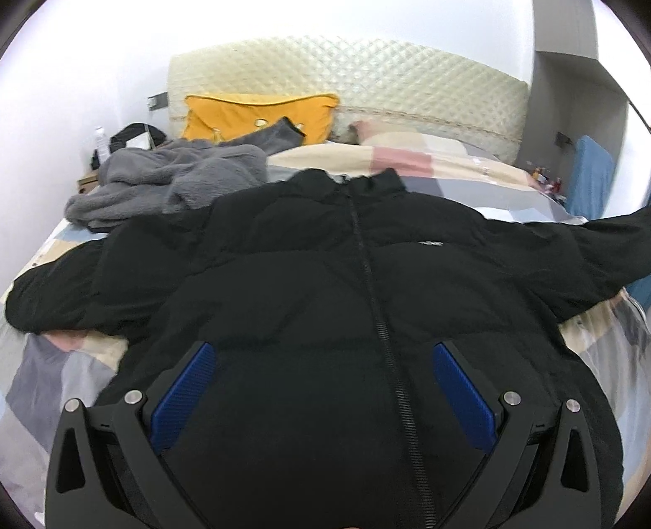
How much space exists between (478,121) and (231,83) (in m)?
1.098

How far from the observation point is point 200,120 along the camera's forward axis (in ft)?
2.683

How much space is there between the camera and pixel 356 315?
23.5 centimetres

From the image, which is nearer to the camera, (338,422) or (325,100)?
(338,422)

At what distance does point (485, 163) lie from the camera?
0.708 metres

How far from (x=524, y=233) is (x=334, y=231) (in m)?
0.336

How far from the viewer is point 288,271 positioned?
28.7 cm

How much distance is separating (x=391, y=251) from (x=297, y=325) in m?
0.157

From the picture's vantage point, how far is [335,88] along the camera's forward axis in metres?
0.871

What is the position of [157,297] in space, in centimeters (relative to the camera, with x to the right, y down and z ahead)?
(-19.3, 3.7, 24.9)

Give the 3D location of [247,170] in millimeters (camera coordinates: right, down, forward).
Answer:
(-155, -188, 474)

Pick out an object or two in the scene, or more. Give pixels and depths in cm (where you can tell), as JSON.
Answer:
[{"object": "grey fleece garment", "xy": [167, 177], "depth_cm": 46.9}, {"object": "patchwork bedspread", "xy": [54, 378]}, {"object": "black quilted puffer jacket", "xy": [325, 277], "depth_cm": 28.0}]

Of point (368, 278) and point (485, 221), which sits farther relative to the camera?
point (485, 221)

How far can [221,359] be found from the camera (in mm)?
191

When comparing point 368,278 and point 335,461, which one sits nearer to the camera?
point 335,461

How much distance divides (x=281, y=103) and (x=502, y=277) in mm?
912

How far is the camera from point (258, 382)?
0.172 meters

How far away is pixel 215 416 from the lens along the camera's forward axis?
0.146 m
